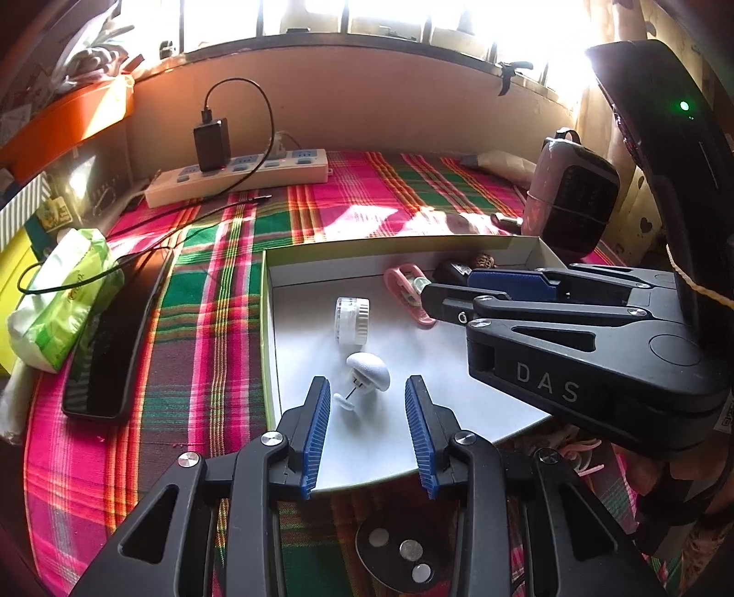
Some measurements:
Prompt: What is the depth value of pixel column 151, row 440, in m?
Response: 0.115 m.

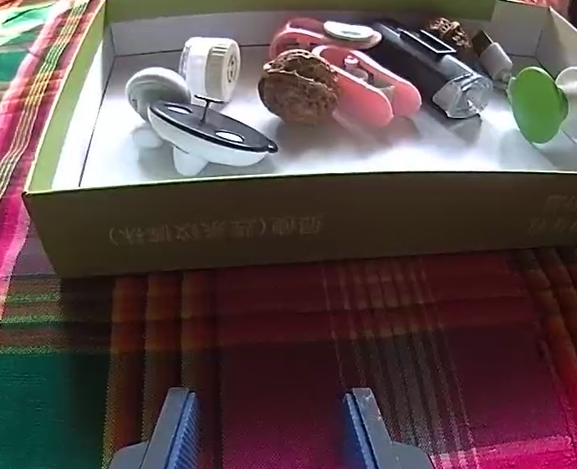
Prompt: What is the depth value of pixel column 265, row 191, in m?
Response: 0.131 m.

